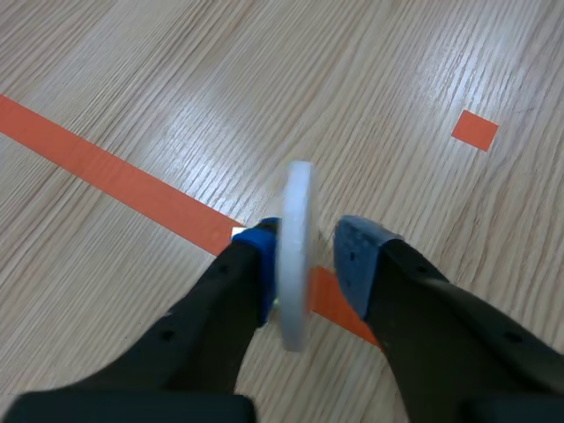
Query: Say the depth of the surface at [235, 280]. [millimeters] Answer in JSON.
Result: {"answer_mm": 100}
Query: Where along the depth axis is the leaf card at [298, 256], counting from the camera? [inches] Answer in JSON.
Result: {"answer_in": 4}
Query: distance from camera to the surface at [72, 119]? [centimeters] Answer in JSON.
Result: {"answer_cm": 21}
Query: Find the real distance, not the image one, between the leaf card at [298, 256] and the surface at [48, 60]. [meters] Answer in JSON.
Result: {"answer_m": 0.23}
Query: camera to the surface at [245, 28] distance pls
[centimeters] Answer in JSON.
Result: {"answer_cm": 22}
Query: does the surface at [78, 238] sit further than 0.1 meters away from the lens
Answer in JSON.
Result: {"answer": true}
